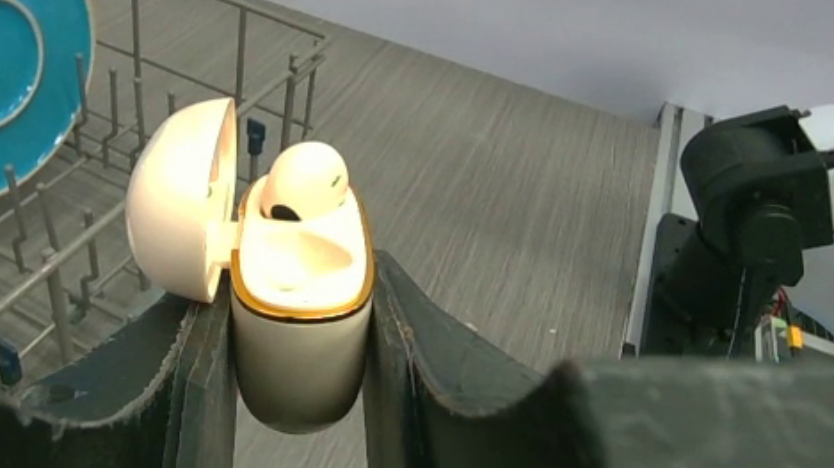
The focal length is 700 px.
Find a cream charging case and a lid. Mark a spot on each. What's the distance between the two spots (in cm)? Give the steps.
Cream charging case: at (301, 273), depth ≈ 10.7 cm
Lid: at (182, 184), depth ≈ 9.7 cm
Gap in the image plane ≈ 2.1 cm
Depth gap = 10.7 − 9.7 = 1.0 cm
Straight-line distance = √(gap in the image plane² + depth gap²) = √(2.1² + 1.0²) = 2.3 cm
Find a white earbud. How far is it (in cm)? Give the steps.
Pixel: (308, 182)
Edges: (267, 180), (347, 180)
Apparent size = 347 − 267 = 80 px
True size ≈ 1.5 cm
Depth = focal length × true size / apparent size = 700 × 1.5 / 80 = 13.1 cm
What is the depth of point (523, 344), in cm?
45.7
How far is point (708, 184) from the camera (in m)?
0.415
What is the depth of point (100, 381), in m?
0.078
